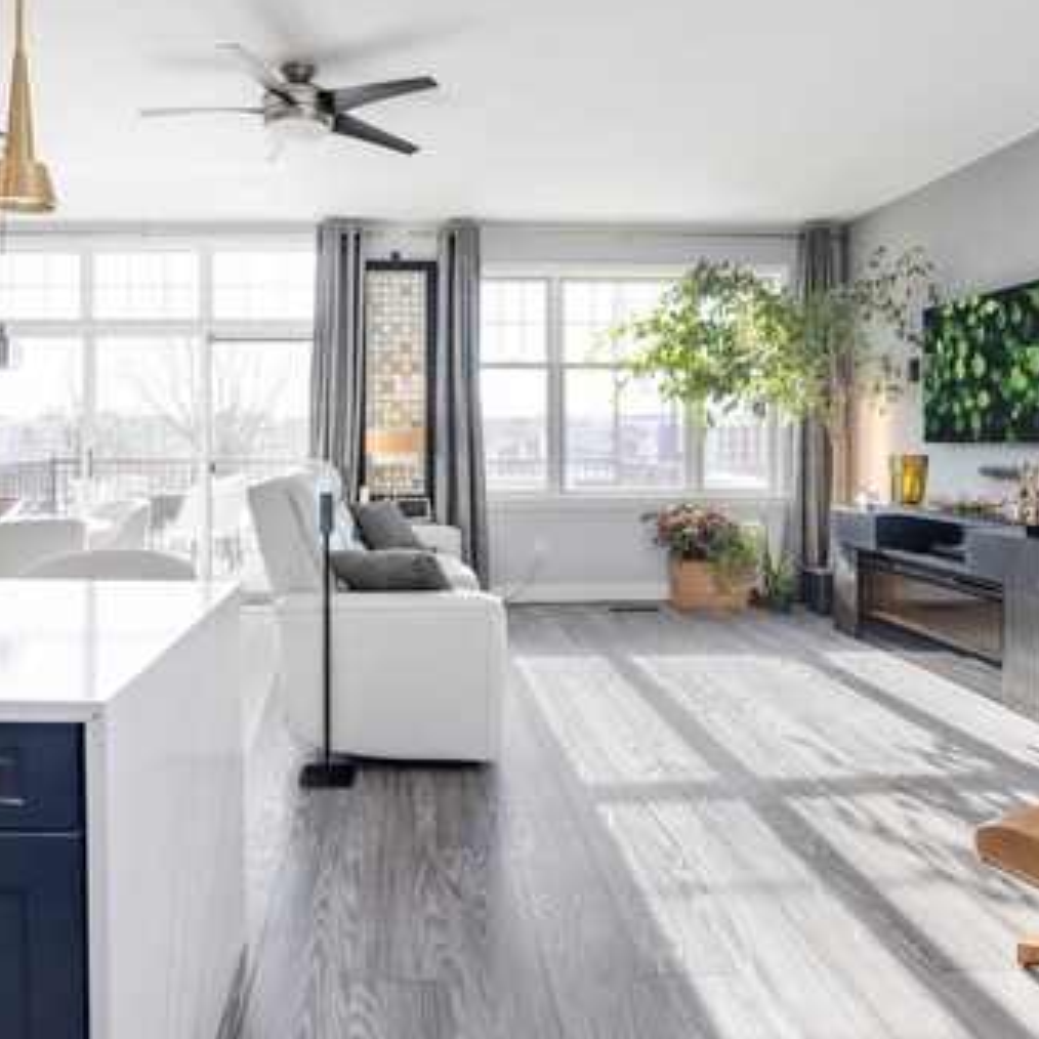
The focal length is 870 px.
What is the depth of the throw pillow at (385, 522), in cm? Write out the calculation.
Opposite edges: (349, 507), (422, 548)
Actual span: about 40.5 cm
Span in the image = sqrt((422 - 349)^2 + (548 - 507)^2) = 84 px
Distance = focal length * actual span / span in the image = 870 * 40.5 / 84 = 419.5 cm
